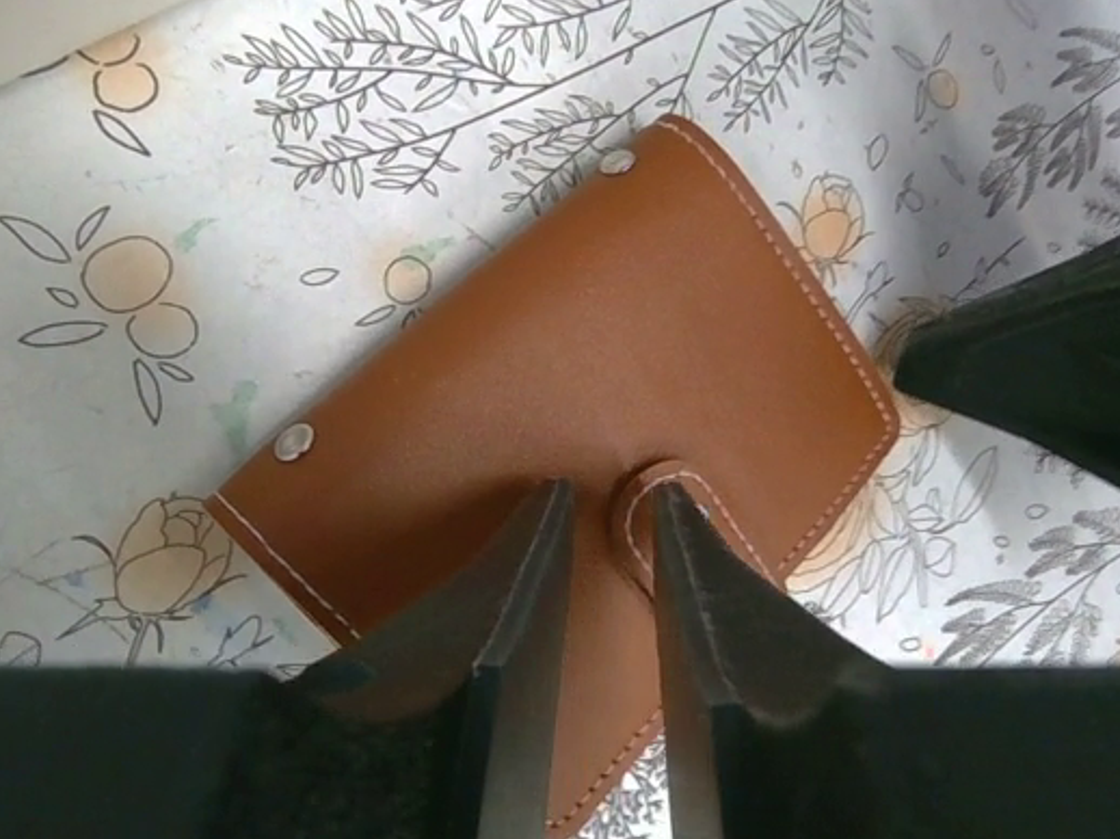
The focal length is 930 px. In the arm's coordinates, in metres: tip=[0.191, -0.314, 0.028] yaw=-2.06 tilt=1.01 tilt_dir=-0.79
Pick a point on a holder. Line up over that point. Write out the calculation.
Holder: pixel (571, 360)
Where the gripper would land: (594, 496)
Error right in the image ≈ -0.004 m
Error up in the image ≈ 0.023 m
Image right, in the arm's axes = (cos(yaw), sin(yaw)) = (cos(-2.06), sin(-2.06)) = (-0.470, -0.883)
Image up, in the arm's axes = (-sin(yaw), cos(yaw)) = (0.883, -0.470)
Move = error right × image right + error up × image up = -0.004 × (-0.470, -0.883) + 0.023 × (0.883, -0.470) = (0.022, -0.007) m
Goal = tip + move = (0.191, -0.314) + (0.022, -0.007) = (0.213, -0.321) m
Distance to move = √(0.022² + (-0.007)²) = 0.023 m
Lined up before moving (within 0.02 m)? 0.023 ≥ 0.02, so no
